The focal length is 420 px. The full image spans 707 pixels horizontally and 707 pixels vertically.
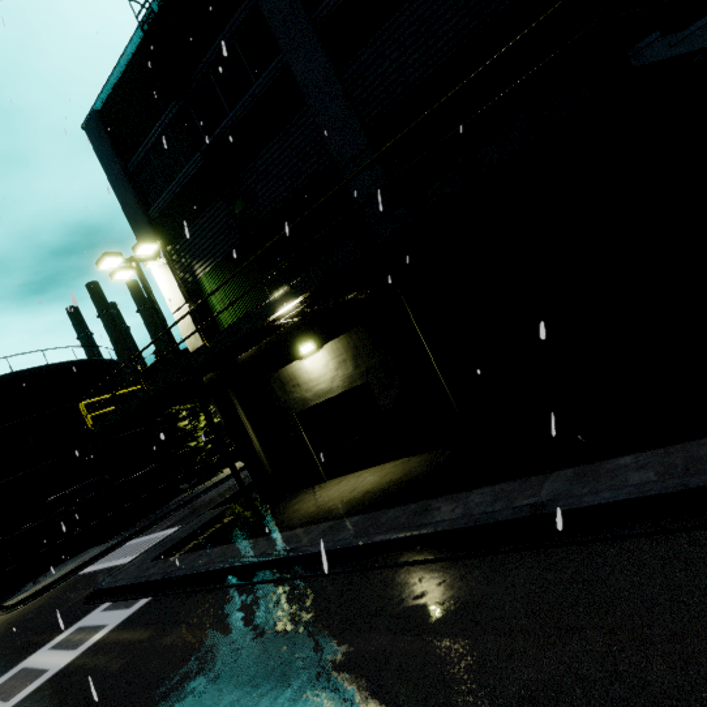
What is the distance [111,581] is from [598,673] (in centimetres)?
1485

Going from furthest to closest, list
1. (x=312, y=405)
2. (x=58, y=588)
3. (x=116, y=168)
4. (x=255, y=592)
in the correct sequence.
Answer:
(x=58, y=588)
(x=116, y=168)
(x=312, y=405)
(x=255, y=592)

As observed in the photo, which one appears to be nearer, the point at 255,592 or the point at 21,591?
the point at 255,592

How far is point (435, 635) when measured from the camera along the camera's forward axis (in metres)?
4.61

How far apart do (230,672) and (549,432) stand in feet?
23.2

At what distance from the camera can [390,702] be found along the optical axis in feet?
13.0

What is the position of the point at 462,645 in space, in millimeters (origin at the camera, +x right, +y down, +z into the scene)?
(1139, 3098, 4310)

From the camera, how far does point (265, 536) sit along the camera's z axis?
10229 millimetres

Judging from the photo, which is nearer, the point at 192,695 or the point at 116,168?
the point at 192,695

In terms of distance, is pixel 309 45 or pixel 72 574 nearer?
pixel 309 45

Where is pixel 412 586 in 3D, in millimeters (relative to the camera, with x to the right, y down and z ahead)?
(822, 3311, 5767)

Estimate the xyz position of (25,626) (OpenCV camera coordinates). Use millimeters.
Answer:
(-11518, 9614, 13386)

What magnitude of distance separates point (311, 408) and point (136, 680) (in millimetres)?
7846

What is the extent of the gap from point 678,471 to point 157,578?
1191 centimetres

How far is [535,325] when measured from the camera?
9450mm

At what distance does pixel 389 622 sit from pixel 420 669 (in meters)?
1.02

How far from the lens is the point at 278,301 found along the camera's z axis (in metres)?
8.88

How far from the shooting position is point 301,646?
18.0 feet

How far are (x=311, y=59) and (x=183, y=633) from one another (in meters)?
13.0

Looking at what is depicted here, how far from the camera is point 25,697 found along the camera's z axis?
7.72 m

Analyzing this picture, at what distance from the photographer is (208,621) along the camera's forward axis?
750 centimetres

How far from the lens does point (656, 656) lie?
3.35 metres

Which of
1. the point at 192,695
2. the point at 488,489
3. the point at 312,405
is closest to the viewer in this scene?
the point at 192,695
